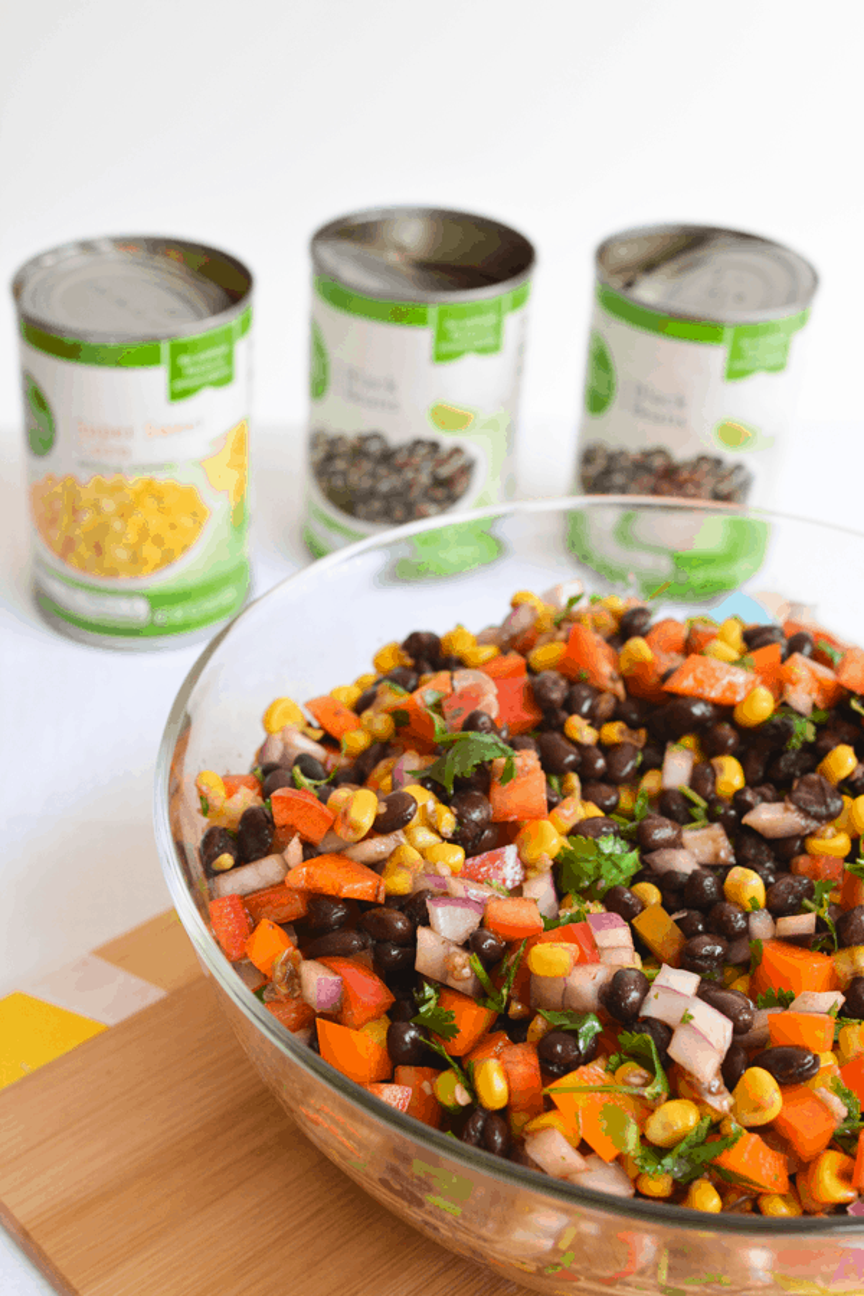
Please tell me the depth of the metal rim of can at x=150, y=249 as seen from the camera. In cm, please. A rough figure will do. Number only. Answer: 59
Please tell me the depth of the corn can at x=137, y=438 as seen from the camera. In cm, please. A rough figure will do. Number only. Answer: 57
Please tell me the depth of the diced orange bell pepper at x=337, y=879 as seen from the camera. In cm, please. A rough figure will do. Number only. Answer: 45
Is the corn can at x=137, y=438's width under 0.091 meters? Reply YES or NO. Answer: YES
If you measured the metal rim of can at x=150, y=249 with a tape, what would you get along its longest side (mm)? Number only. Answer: 72
